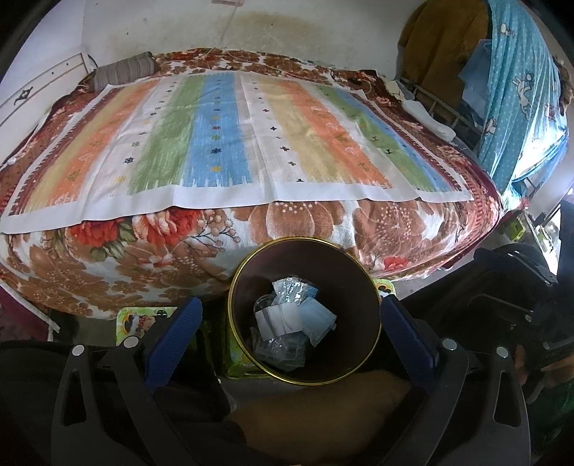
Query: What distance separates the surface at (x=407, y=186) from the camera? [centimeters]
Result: Maybe 47.9 centimeters.
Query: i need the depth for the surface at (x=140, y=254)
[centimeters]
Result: I'd estimate 30.3 centimeters.
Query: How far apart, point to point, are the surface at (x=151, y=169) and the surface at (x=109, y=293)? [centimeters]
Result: Around 30.6 centimeters, point to point.
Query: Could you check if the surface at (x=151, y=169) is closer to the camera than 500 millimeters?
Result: yes
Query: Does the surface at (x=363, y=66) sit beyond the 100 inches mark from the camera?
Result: no
